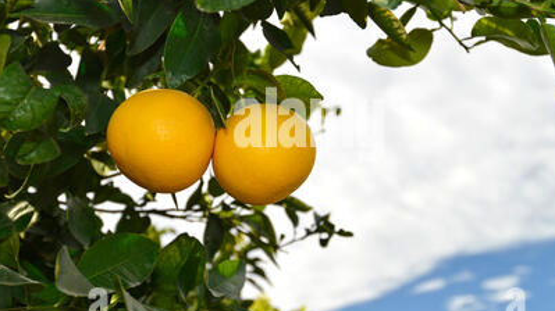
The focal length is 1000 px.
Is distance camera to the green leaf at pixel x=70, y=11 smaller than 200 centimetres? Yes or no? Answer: Yes.
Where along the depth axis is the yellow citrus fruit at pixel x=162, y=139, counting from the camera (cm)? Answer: Approximately 87.9 centimetres.
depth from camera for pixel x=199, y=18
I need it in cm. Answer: Approximately 91.0 centimetres.
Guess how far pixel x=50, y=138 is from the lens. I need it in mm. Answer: Approximately 973 millimetres.
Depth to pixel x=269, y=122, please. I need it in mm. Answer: Approximately 901 millimetres.
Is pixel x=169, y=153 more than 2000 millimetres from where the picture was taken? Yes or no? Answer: No.
